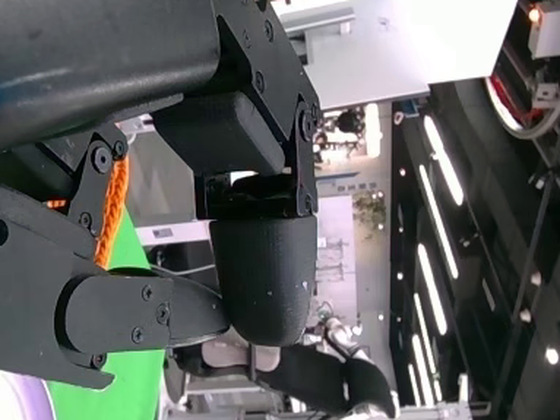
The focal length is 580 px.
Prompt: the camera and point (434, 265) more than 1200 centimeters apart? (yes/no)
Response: No.

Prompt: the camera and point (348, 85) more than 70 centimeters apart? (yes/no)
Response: Yes.

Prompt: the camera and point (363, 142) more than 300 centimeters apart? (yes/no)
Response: Yes.

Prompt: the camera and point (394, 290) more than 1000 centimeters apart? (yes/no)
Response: No.

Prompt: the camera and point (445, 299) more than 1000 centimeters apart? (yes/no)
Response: No.

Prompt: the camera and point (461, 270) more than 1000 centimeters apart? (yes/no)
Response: No.

